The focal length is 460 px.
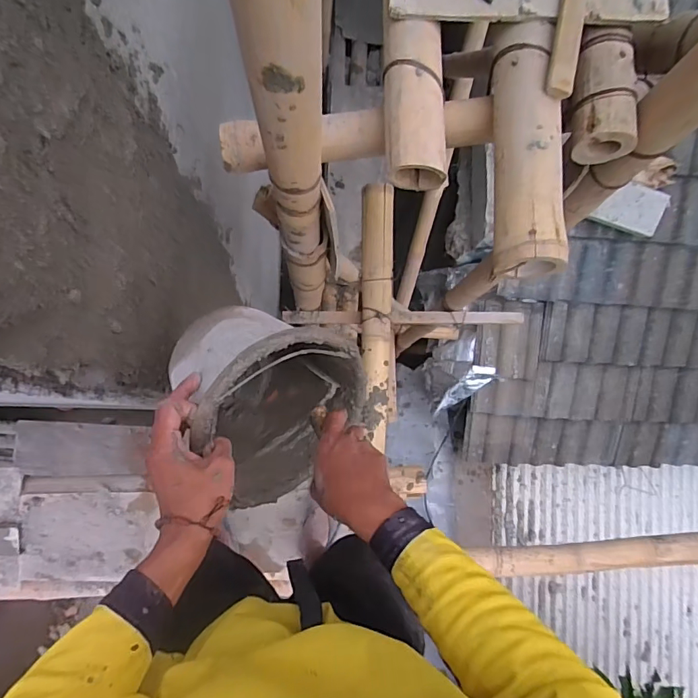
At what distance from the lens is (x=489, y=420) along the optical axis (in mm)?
2403

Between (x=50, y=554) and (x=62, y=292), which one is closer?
(x=62, y=292)

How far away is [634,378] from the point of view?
2306mm

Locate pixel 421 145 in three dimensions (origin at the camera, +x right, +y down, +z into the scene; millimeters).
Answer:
(82, -231, 526)

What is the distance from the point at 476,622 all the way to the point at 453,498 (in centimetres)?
237.3

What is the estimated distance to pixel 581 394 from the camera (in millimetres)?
2312

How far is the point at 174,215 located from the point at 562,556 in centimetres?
131.5

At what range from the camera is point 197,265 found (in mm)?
837

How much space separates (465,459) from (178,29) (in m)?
2.31

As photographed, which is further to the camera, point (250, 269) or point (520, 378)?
point (520, 378)

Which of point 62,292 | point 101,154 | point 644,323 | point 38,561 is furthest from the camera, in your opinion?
point 644,323

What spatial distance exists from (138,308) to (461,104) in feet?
1.61

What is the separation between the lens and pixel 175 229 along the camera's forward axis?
69.2cm

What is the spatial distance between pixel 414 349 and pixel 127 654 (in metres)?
2.40

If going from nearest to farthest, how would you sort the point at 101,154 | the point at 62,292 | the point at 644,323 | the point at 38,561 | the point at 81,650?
the point at 81,650 < the point at 62,292 < the point at 101,154 < the point at 38,561 < the point at 644,323

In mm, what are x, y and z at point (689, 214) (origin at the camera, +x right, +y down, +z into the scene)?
(1626, -642, 2205)

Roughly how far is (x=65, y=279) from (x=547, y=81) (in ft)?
1.81

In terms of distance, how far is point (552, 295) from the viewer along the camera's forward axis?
2.25 metres

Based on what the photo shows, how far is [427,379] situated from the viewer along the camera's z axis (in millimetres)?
2537

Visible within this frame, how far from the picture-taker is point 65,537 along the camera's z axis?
1226mm

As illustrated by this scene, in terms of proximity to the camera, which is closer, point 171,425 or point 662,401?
point 171,425

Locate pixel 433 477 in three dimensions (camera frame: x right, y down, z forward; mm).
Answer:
(472, 717, 2579)

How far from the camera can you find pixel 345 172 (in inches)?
93.04
